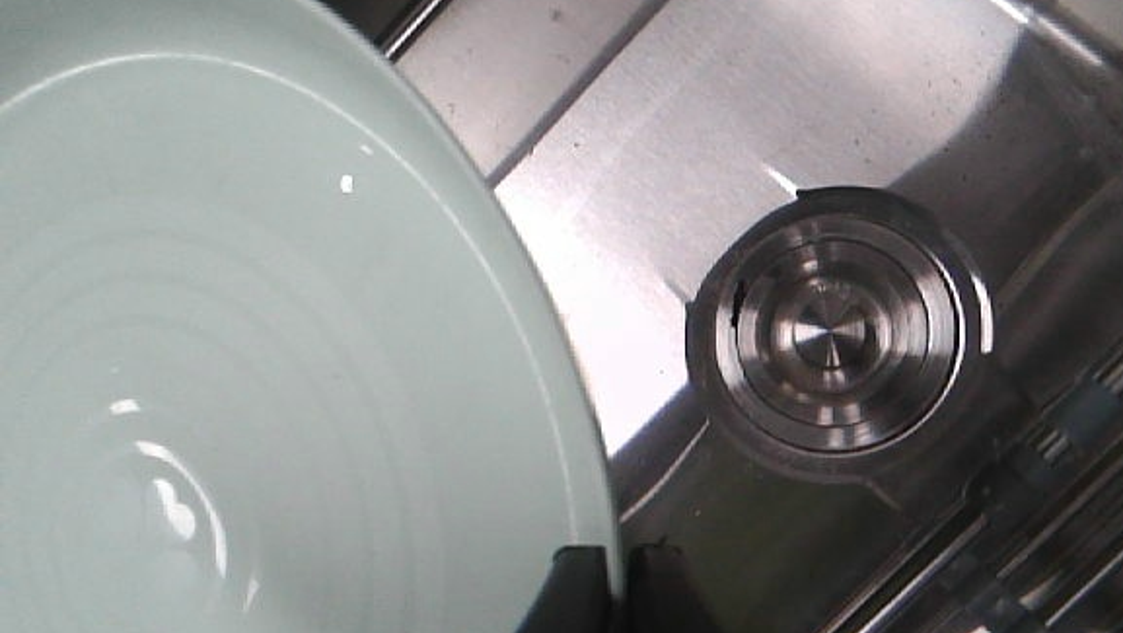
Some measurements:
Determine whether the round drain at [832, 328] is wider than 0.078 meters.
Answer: Yes.
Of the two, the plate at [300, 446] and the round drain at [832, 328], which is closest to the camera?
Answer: That's the plate.
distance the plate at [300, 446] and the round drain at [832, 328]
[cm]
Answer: approx 32.3 centimeters
